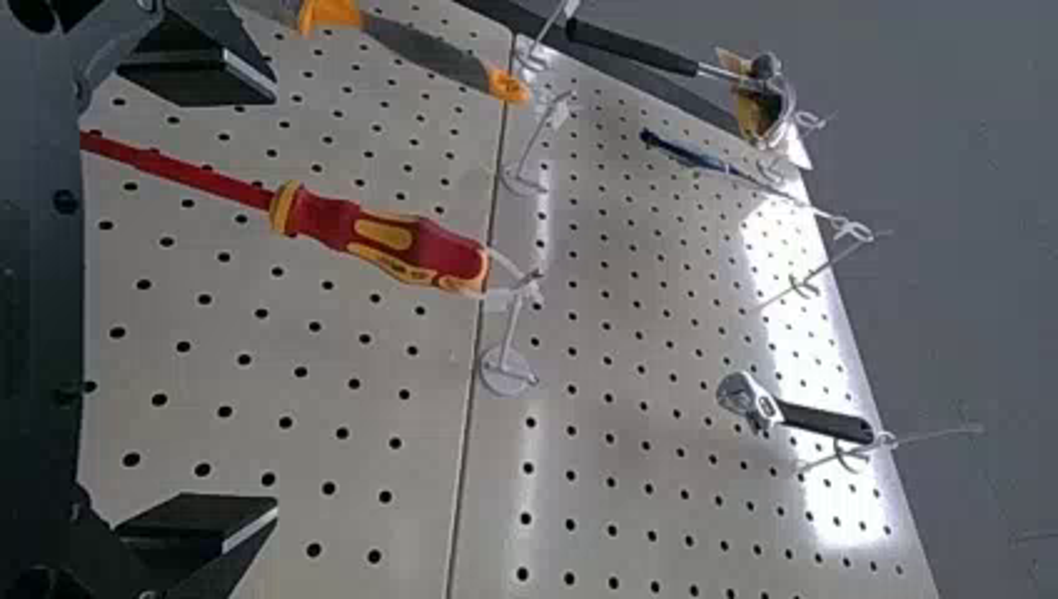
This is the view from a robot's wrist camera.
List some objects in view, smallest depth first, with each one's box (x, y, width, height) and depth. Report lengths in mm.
- orange handled tool: [80, 132, 409, 163]; 248 mm
- white perforated pegboard: [80, 0, 432, 597]; 285 mm
- white plastic hook: [477, 250, 67, 147]; 350 mm
- white perforated pegboard: [454, 55, 482, 544]; 353 mm
- white plastic hook: [502, 90, 72, 107]; 378 mm
- white plastic hook: [798, 424, 188, 50]; 458 mm

